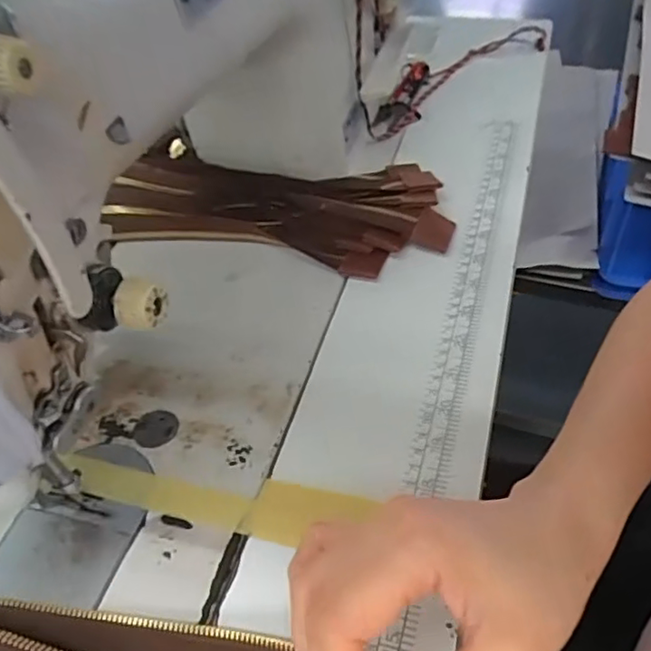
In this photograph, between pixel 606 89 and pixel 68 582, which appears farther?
pixel 606 89

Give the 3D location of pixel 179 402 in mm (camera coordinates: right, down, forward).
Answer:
(-83, 45, 344)

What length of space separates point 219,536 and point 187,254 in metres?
0.22

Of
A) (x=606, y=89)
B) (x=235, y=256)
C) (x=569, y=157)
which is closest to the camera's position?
(x=235, y=256)

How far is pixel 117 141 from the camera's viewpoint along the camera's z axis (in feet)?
0.74

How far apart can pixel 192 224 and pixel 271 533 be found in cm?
23.9

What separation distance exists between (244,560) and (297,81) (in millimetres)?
304

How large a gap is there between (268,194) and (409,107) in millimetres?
188

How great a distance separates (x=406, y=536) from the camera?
0.18m

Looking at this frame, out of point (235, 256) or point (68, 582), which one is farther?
point (235, 256)

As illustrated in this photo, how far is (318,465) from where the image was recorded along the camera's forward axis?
30.6 cm

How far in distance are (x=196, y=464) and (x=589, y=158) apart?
2.759 ft

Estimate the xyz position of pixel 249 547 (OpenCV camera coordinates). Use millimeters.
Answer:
(-36, 106, 279)

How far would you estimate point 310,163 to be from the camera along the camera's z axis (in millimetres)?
448

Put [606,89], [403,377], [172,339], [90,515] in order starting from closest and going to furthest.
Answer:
1. [90,515]
2. [403,377]
3. [172,339]
4. [606,89]

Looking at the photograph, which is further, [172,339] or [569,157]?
[569,157]

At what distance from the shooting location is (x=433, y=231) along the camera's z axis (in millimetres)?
411

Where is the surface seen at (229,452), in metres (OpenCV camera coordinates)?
(-0.051, 0.068, 0.316)

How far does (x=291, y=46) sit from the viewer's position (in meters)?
0.38

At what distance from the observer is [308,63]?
40.1cm

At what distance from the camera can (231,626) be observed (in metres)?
0.26

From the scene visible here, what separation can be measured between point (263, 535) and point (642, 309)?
0.24 meters

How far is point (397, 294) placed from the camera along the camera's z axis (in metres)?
0.39
